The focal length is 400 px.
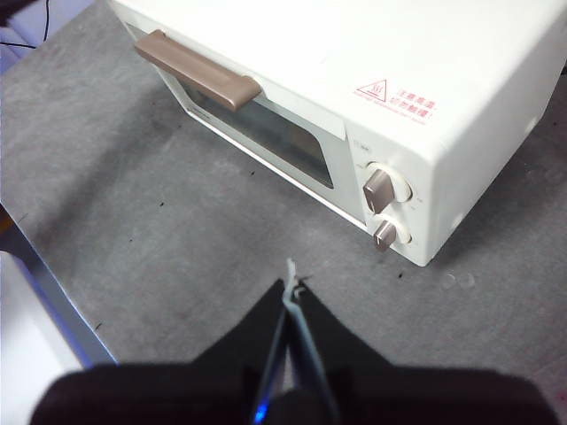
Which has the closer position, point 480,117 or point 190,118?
point 480,117

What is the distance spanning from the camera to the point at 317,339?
0.09m

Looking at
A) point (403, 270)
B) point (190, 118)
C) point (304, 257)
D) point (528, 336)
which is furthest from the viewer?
point (190, 118)

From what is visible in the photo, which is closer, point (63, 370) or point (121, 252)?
point (63, 370)

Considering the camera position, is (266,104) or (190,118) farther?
(190,118)

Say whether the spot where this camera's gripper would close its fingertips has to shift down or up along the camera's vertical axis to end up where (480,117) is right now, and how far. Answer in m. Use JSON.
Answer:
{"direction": "up", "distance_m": 0.080}

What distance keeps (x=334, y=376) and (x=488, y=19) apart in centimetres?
26.0

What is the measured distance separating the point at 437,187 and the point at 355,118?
2.56 inches

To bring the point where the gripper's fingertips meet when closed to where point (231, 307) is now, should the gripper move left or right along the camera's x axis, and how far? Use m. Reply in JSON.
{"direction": "left", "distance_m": 0.062}

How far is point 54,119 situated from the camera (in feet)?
2.12

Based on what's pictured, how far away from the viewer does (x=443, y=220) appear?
12.03 inches

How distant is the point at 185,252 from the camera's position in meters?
0.47

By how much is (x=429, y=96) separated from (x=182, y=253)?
33.6cm

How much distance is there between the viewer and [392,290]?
39.0cm

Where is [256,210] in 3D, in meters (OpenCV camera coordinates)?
(-0.041, -0.001, 0.473)

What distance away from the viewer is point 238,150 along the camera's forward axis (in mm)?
524

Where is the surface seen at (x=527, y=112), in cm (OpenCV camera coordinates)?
(19.3, -8.1, 32.7)

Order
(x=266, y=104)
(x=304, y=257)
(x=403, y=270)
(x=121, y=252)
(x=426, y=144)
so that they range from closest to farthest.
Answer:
(x=426, y=144) → (x=266, y=104) → (x=403, y=270) → (x=304, y=257) → (x=121, y=252)

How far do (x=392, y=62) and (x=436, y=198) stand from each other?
0.297 ft

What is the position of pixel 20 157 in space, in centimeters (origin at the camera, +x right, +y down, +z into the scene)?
(-42.1, -8.5, 62.6)

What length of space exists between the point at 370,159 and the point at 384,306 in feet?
0.58

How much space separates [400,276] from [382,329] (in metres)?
0.06

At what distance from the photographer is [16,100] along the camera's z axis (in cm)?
70.1

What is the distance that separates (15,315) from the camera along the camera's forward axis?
0.49 metres

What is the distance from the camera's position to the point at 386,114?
0.23m

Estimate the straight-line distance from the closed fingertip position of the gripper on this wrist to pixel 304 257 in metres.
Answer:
0.30

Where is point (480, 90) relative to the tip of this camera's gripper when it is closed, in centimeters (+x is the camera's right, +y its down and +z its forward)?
(10.8, -9.4, 9.4)
